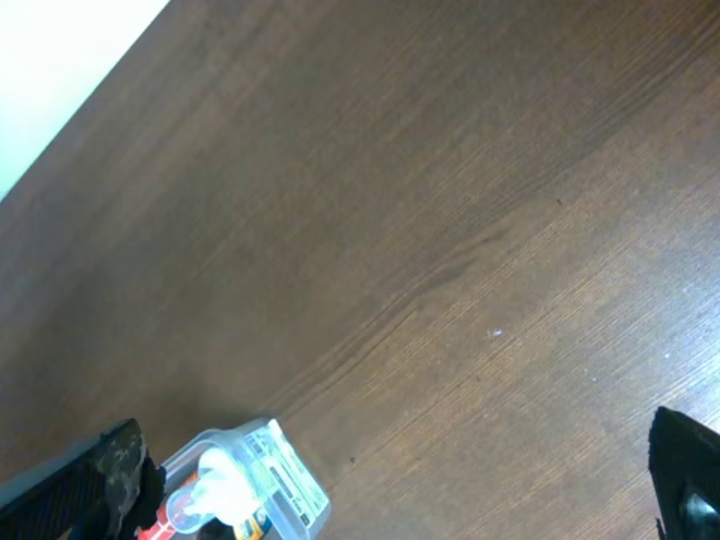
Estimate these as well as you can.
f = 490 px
How far back from the lens is the point at (101, 464) in metres? Leave out the unit.
0.077
So which is further, the point at (105, 207) or the point at (501, 23)?
point at (105, 207)
Say how far the point at (105, 207) is from the point at (158, 398). Report lengths in metres. Leave out the unit.
0.213
Please identify which of the point at (243, 440) and the point at (158, 398) is nearest the camera.
point at (243, 440)
distance from the point at (569, 95) to the point at (101, 464) in metres? Leave out the unit.
0.436
What distance separates the point at (569, 95) from the camera in metres? Leave out the unit.
0.407
Give me the depth of the point at (384, 312). Report lengths in metres. Leave out the unit.
0.447
